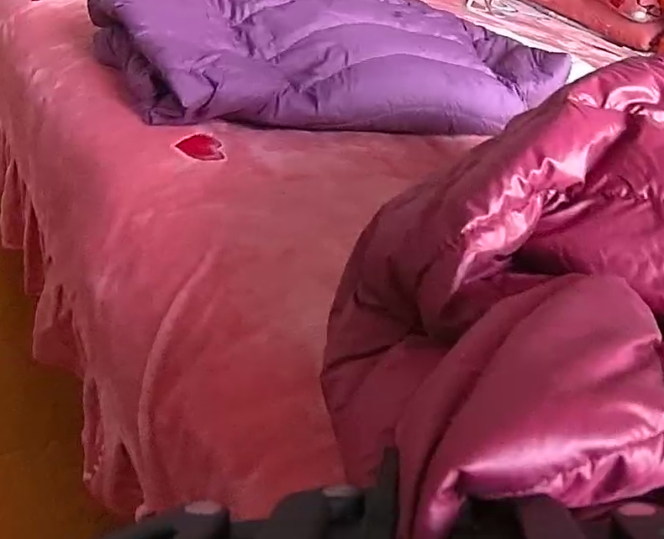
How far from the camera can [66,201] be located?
20.25 inches

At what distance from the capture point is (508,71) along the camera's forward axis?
0.64m

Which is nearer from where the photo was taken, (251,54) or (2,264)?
(251,54)

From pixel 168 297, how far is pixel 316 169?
18.6cm

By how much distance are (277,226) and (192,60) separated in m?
0.19

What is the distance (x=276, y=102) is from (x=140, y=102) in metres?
0.12

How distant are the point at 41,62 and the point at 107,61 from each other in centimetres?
13.5

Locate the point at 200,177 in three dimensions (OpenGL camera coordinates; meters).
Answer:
(-0.099, 0.069, -0.461)

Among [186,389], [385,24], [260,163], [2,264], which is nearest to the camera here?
[186,389]

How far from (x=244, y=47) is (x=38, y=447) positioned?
0.56 meters

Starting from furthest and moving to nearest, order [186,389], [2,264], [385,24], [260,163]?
[2,264]
[385,24]
[260,163]
[186,389]

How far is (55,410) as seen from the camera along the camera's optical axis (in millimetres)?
790

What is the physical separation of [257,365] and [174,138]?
0.26m

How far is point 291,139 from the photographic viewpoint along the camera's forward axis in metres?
0.54

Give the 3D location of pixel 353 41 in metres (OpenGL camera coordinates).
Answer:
(0.016, 0.221, -0.584)

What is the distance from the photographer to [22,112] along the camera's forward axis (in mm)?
674

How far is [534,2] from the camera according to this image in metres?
1.78

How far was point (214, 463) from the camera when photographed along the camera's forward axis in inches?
11.29

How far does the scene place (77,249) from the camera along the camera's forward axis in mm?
468

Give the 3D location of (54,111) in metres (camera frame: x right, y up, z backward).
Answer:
(-0.287, 0.163, -0.585)

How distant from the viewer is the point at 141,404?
348 mm

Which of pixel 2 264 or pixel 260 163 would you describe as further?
pixel 2 264
